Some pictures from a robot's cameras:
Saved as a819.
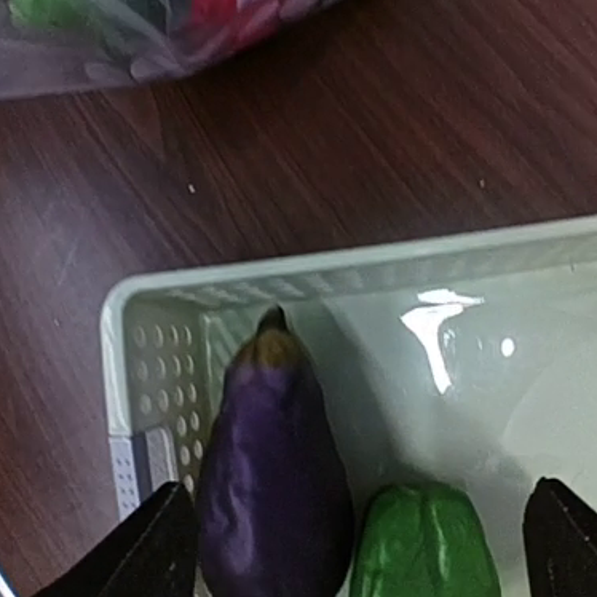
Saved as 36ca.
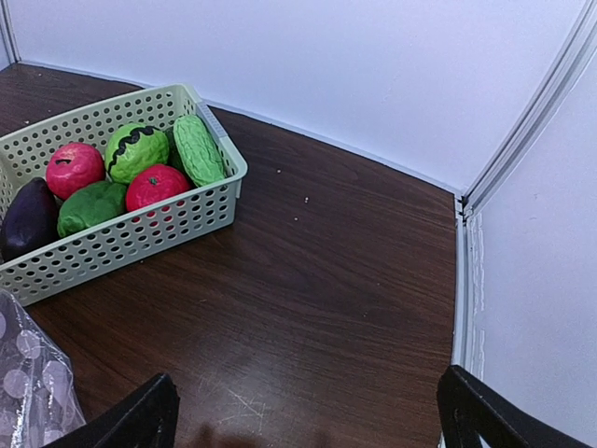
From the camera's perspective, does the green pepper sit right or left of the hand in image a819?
right
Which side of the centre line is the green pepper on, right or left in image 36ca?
left
